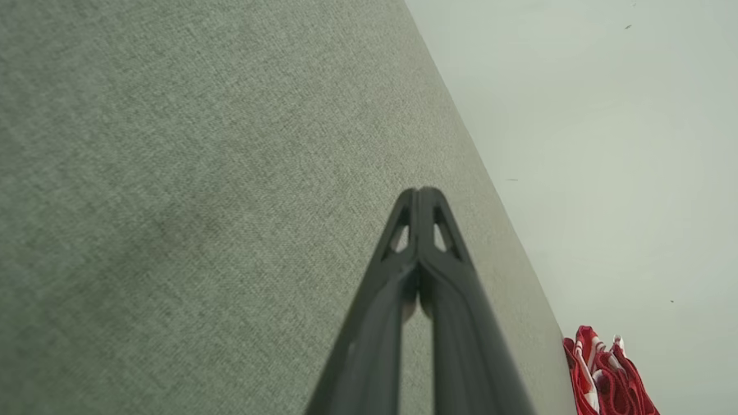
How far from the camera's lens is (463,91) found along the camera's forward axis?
0.56 metres

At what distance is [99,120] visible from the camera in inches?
4.62

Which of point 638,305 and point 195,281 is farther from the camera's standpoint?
point 638,305

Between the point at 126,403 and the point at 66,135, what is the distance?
0.07 metres

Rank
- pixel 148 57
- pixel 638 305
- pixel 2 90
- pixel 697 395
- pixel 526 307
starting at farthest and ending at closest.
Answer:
pixel 697 395 > pixel 638 305 > pixel 526 307 > pixel 148 57 > pixel 2 90

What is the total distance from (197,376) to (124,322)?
0.089 feet

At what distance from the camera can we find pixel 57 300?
4.15 inches

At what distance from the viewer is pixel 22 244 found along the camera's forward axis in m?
0.10

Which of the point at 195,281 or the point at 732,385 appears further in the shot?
the point at 732,385

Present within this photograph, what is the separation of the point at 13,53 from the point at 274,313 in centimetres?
10.8

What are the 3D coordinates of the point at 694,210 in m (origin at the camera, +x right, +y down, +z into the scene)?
(0.513, 0.008, 0.580)

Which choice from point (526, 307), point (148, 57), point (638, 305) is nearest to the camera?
point (148, 57)

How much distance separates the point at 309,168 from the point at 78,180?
0.09m

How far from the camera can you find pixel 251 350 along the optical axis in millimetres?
143

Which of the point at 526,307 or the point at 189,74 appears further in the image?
the point at 526,307

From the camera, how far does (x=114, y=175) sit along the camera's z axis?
0.12m

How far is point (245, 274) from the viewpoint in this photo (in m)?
0.15

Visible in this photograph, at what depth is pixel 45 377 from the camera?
0.10 meters

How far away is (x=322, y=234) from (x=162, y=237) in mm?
65

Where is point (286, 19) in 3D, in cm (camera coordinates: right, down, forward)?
(-4.1, -9.2, 19.1)

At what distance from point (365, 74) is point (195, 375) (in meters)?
0.18

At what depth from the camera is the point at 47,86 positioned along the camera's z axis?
109mm

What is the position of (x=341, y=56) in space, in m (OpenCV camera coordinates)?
(-0.016, -0.086, 0.224)
